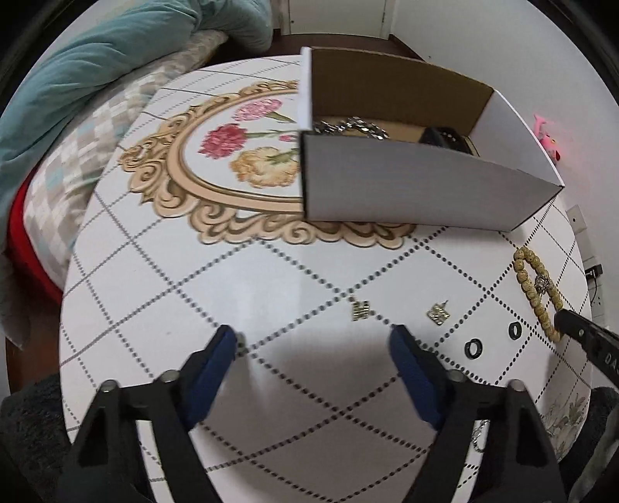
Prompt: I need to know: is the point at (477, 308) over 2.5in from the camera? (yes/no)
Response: yes

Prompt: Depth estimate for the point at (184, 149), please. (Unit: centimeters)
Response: 17.6

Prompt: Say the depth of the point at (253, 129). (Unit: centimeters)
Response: 18.2

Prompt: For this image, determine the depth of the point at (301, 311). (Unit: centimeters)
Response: 13.0

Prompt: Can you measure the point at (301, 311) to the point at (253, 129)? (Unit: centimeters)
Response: 16.0

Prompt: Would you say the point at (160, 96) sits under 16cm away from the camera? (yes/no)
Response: no

